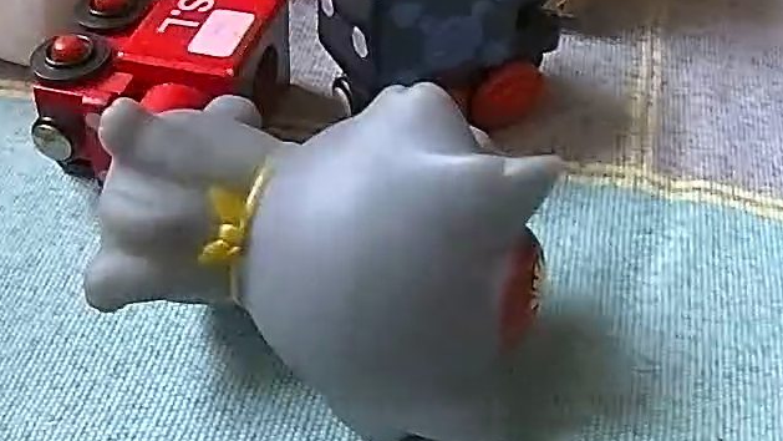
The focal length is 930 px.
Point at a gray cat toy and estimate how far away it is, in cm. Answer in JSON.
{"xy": [379, 249], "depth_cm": 13.7}
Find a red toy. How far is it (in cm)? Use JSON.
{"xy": [199, 41], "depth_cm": 19.8}
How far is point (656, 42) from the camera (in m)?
0.247
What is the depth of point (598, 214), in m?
0.200
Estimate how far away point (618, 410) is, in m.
0.166
